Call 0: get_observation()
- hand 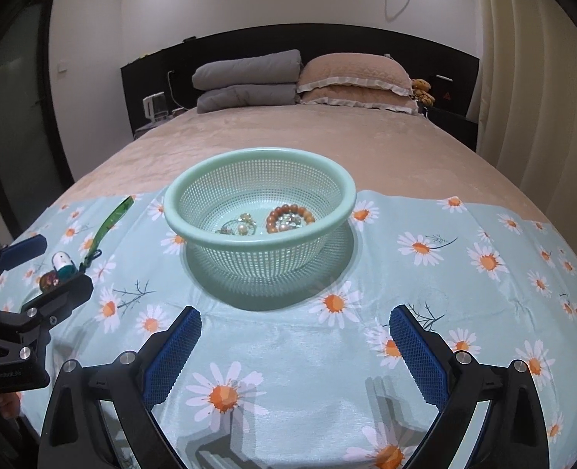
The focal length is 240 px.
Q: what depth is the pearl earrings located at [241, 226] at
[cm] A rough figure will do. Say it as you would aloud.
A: Thirty-one centimetres
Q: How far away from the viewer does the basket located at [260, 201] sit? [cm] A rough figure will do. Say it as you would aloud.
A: Thirty-five centimetres
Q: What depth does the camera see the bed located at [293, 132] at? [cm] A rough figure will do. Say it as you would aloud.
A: Sixty-seven centimetres
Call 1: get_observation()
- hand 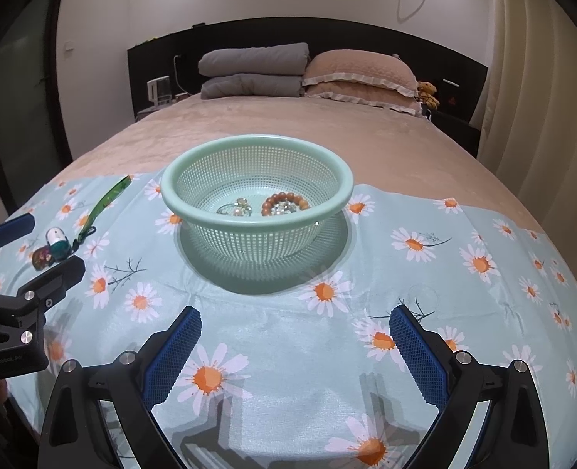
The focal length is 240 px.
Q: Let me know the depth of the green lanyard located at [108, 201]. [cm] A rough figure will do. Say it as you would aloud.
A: Thirty-three centimetres
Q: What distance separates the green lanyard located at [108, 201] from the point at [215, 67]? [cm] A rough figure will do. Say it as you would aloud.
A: One hundred nineteen centimetres
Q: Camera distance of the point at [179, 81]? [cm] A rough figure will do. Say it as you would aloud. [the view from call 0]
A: One hundred forty-eight centimetres
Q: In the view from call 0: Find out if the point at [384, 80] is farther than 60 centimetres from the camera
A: Yes
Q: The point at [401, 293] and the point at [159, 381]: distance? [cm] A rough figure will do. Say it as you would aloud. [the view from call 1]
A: Twenty-two centimetres
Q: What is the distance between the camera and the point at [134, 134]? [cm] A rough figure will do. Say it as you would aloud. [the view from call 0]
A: One hundred eighty-three centimetres
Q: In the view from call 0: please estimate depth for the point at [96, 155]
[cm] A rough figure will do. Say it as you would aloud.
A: One hundred forty-three centimetres
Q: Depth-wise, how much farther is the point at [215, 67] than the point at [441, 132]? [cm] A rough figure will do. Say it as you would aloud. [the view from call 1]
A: Nineteen centimetres
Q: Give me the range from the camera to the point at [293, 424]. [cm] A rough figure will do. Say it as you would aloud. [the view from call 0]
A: Thirteen centimetres
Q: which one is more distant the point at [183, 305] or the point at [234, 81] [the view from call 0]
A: The point at [234, 81]
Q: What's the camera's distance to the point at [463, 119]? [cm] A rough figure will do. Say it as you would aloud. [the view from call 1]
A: One hundred twenty-eight centimetres
